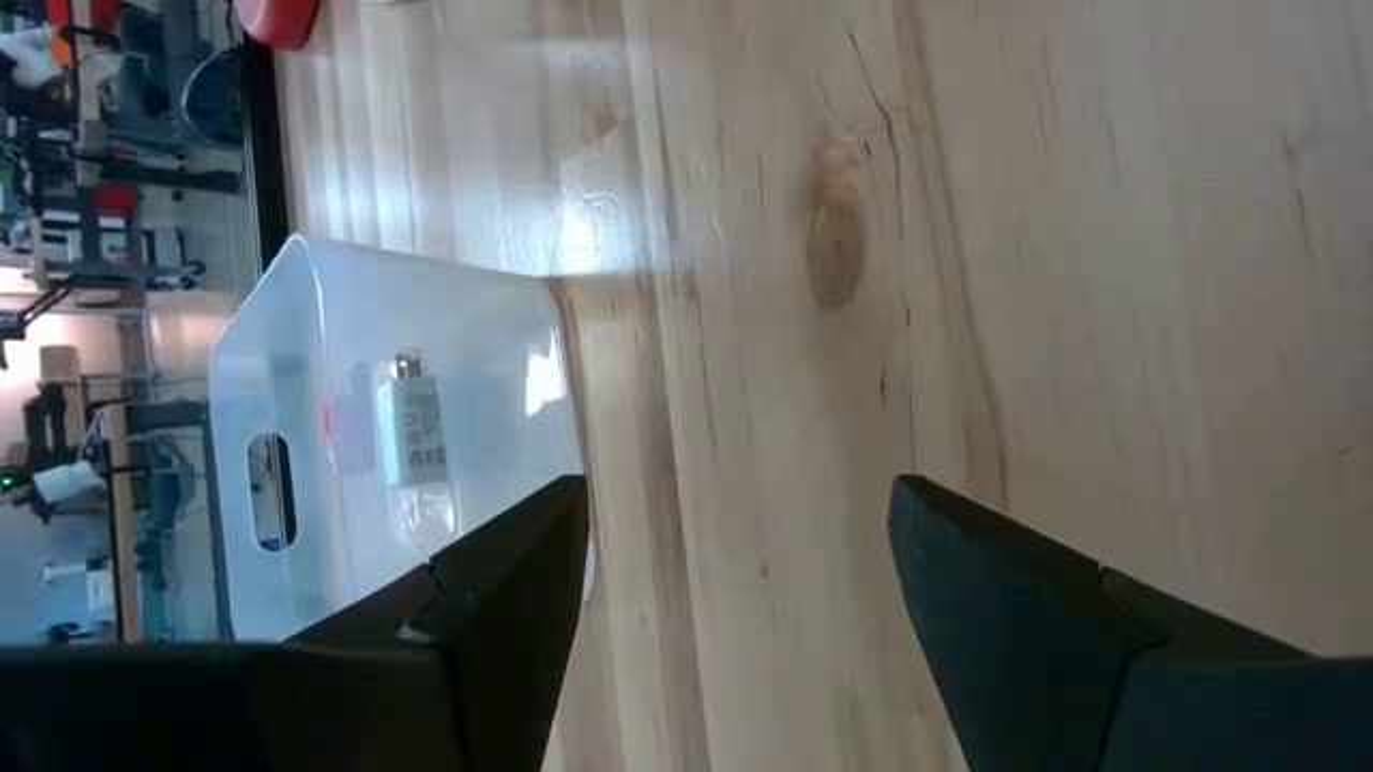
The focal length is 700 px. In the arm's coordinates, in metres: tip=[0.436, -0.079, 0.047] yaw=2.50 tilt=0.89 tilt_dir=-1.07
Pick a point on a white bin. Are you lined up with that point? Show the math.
White bin: pixel (350, 303)
Spot straight below the gripper: (936, 478)
Error right in the picture ≈ -0.140 m
Error up in the picture ≈ 0.043 m
Picture right, in the arm's axes = (cos(yaw), sin(yaw)) = (cos(2.50), sin(2.50)) = (-0.801, 0.598)
Picture up, in the arm's axes = (-sin(yaw), cos(yaw)) = (-0.598, -0.801)
Move = error right * picture right + error up * picture up = -0.140 * (-0.801, 0.598) + 0.043 * (-0.598, -0.801) = (0.086, -0.118) m
New position = tip + move = (0.436, -0.079) + (0.086, -0.118) = (0.522, -0.197) m
Distance to move = sqrt(0.086^2 + (-0.118)^2) = 0.146 m
Lined up (within 0.02 m)? 0.146 >= 0.02, so no
